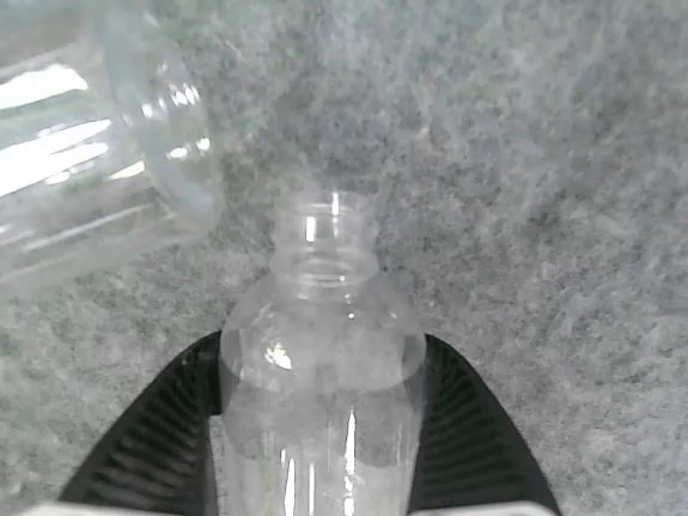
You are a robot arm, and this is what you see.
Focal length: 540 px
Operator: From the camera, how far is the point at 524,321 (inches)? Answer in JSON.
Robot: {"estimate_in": 5.2}
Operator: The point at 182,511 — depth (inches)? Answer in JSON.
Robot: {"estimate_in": 3.2}
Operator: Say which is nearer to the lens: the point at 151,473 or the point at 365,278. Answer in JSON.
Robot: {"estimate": "point at 151,473"}
